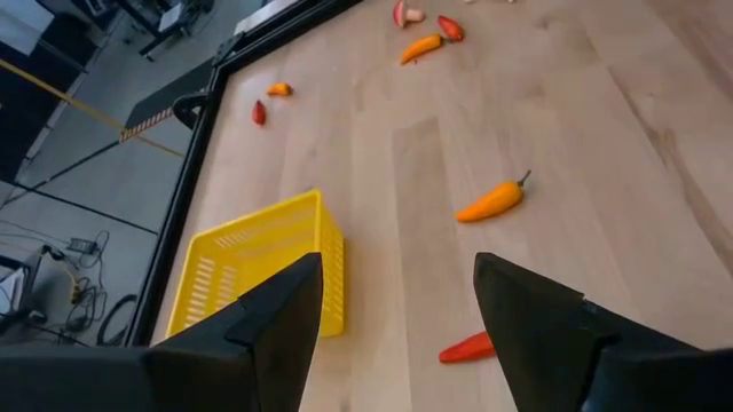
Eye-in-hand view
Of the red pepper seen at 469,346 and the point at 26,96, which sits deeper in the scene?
the point at 26,96
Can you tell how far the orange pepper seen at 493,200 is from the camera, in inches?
10.7 inches
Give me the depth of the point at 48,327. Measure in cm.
222.5 centimeters
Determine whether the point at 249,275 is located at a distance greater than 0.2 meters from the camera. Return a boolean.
true
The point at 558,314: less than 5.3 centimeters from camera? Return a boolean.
false
